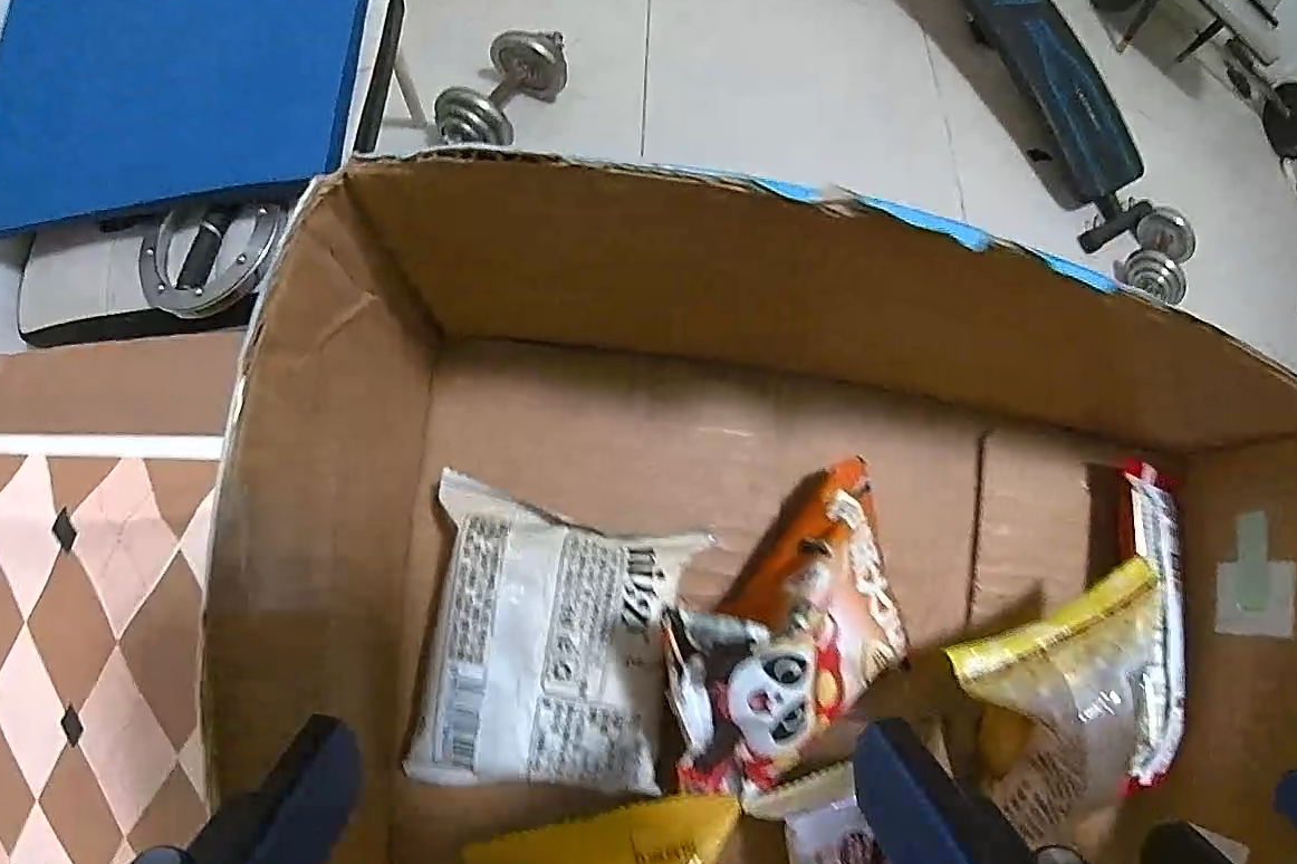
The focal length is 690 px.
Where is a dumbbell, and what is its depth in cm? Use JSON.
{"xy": [515, 79], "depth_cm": 94.1}
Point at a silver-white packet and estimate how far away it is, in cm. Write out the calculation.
Pixel: (532, 653)
Opposite edges: (520, 781), (572, 523)
Span in the image = √((572 − 520)² + (781 − 523)²) = 263 px
Physical span ≈ 7.8 cm
Depth = focal length × physical span / span in the image = 690 × 7.8 / 263 = 20.5 cm
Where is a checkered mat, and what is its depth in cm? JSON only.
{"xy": [19, 642], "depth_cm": 21.0}
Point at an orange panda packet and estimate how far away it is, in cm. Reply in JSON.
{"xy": [823, 620], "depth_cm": 17.5}
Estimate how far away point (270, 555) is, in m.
0.127
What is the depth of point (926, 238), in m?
0.117
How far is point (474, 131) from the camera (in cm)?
88.6
